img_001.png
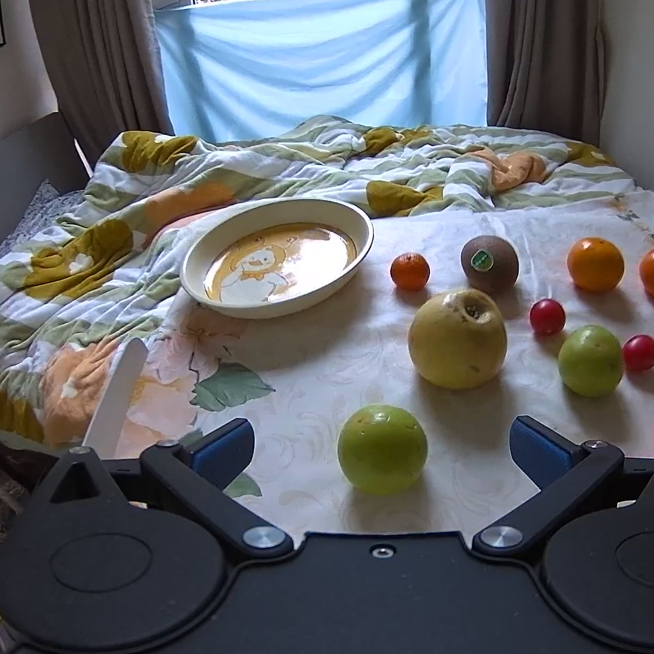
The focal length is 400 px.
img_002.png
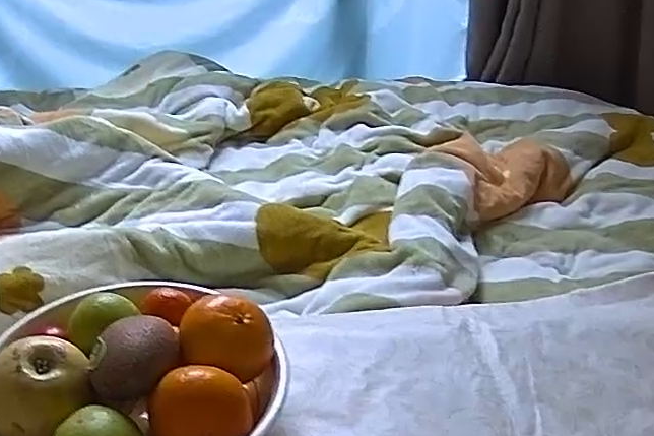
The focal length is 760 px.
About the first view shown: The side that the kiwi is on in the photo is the right.
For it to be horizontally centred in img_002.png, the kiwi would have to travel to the right.
